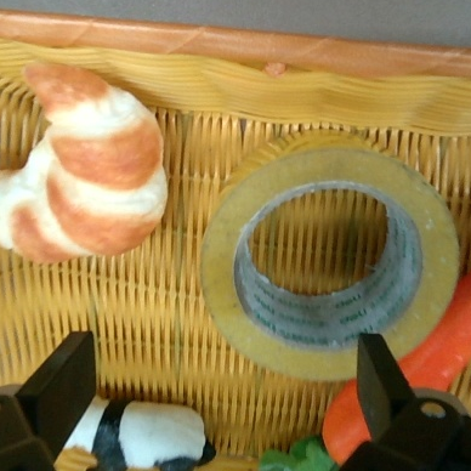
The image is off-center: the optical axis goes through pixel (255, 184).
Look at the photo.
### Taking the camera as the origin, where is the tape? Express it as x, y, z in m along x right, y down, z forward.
(0.022, 0.073, 0.225)

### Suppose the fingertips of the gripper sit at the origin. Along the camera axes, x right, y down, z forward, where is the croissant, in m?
(-0.060, -0.058, 0.034)

